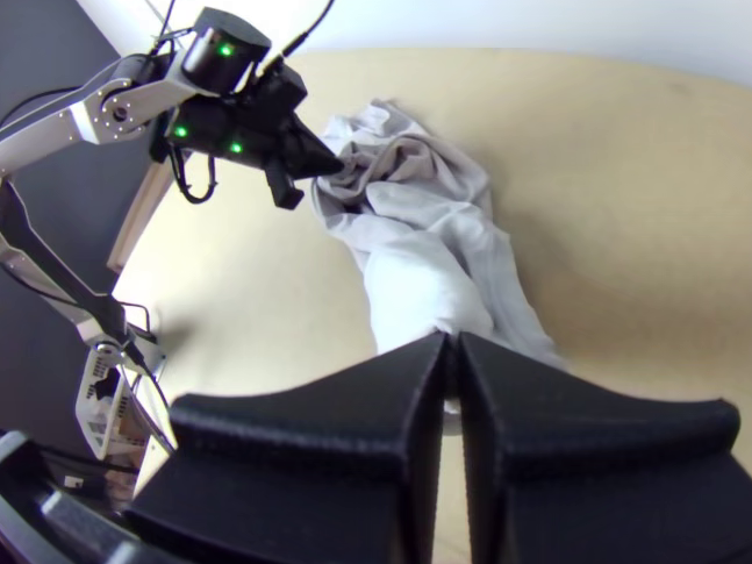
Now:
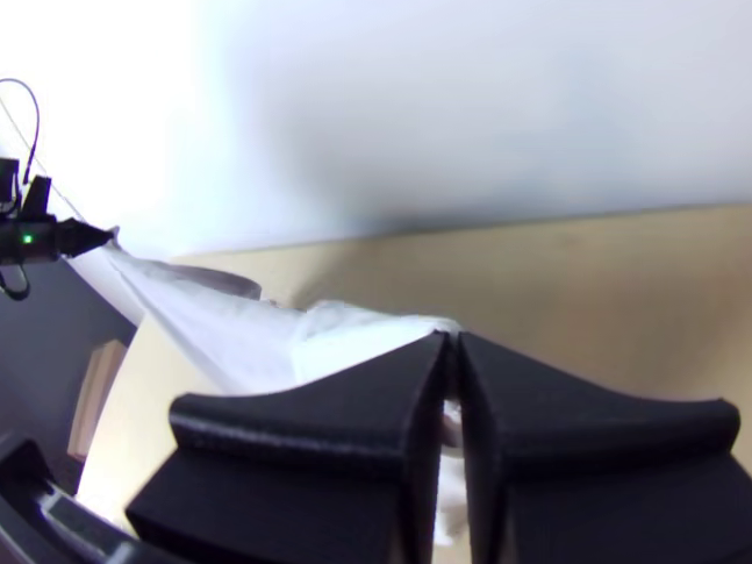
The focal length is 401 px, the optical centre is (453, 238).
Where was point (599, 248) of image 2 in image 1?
[707, 100]
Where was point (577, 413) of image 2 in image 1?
on the gripper
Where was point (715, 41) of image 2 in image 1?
out of view
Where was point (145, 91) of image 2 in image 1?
out of view
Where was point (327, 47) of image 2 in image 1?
out of view
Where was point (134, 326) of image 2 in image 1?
hidden
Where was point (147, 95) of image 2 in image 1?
out of view
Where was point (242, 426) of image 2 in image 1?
on the gripper
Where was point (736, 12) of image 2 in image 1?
out of view
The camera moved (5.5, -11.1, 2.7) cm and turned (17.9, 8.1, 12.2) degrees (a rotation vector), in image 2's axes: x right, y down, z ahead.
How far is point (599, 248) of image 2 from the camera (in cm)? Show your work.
In image 1: (707, 100)
Lens distortion: too large to triangulate
Depth ≈ 50.3 cm
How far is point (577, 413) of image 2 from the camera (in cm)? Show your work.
In image 1: it moves with the camera, so can't triangulate
Depth ≈ 4.7 cm
